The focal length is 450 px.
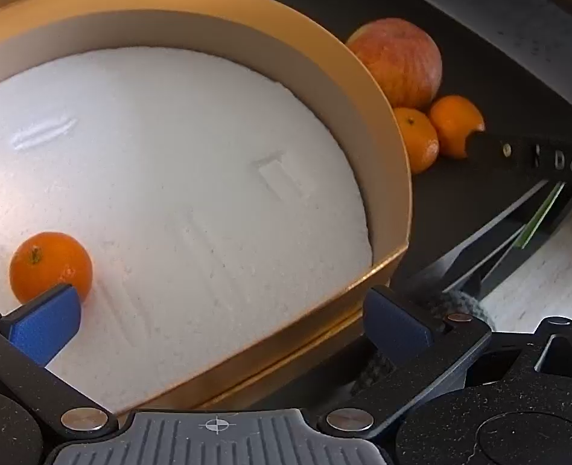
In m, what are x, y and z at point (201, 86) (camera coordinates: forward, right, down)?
(0.325, -0.063, -0.111)

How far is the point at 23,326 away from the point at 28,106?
0.900 feet

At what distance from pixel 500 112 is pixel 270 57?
21.4 cm

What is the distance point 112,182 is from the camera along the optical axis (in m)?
0.272

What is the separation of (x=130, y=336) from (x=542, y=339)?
0.192 metres

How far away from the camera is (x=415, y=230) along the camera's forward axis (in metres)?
0.287

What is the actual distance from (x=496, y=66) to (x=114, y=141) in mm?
374

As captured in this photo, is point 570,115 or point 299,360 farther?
point 570,115

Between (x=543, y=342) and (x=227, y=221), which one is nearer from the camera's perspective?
(x=543, y=342)

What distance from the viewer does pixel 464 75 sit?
0.392 meters

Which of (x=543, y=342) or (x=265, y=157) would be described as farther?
(x=265, y=157)

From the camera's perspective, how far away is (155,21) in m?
0.328

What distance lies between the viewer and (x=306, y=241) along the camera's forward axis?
25.9 cm

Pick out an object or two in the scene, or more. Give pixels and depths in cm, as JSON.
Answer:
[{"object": "round gold box", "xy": [387, 145], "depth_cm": 22.9}]

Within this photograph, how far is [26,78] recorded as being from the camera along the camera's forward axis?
320 millimetres

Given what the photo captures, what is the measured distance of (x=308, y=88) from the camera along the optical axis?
306mm

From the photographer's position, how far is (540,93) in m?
0.391

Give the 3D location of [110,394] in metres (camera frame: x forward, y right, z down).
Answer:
(0.201, -0.084, 0.082)
